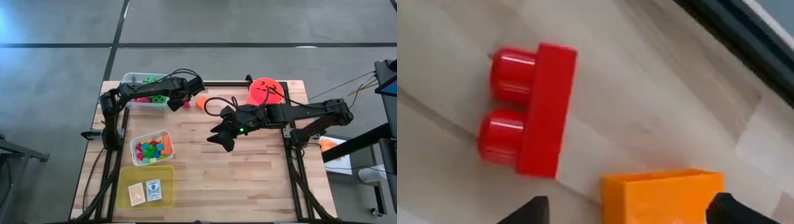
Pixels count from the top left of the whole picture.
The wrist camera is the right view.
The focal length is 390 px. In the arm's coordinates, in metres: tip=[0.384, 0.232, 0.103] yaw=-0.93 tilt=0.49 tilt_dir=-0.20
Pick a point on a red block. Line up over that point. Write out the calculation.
Red block: pixel (531, 110)
Going straight down, the gripper lands at: (550, 177)
Offset right in the picture ≈ -0.009 m
Offset up in the picture ≈ 0.032 m
Picture right, in the arm's axes = (cos(yaw), sin(yaw)) = (cos(-0.93), sin(-0.93)) = (0.598, -0.802)
Picture up, in the arm's axes = (-sin(yaw), cos(yaw)) = (0.802, 0.598)
Move = offset right × picture right + offset up × picture up = -0.009 × (0.598, -0.802) + 0.032 × (0.802, 0.598) = (0.020, 0.026) m
Goal = tip + move = (0.384, 0.232) + (0.020, 0.026) = (0.404, 0.258) m
Length of the move = √(0.020² + 0.026²) = 0.033 m
Lined up already (within 0.02 m)? 0.033 ≥ 0.02, so no
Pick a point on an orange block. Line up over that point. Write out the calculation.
Orange block: pixel (658, 215)
Going straight down, the gripper lands at: (550, 177)
Offset right in the picture ≈ 0.059 m
Offset up in the picture ≈ -0.023 m
Picture right, in the arm's axes = (cos(yaw), sin(yaw)) = (cos(-0.93), sin(-0.93)) = (0.598, -0.802)
Picture up, in the arm's axes = (-sin(yaw), cos(yaw)) = (0.802, 0.598)
Move = offset right × picture right + offset up × picture up = 0.059 × (0.598, -0.802) + (-0.023) × (0.802, 0.598) = (0.017, -0.061) m
Goal = tip + move = (0.384, 0.232) + (0.017, -0.061) = (0.401, 0.171) m
Length of the move = √(0.017² + (-0.061)²) = 0.063 m
Lined up already (within 0.02 m)? 0.063 ≥ 0.02, so no
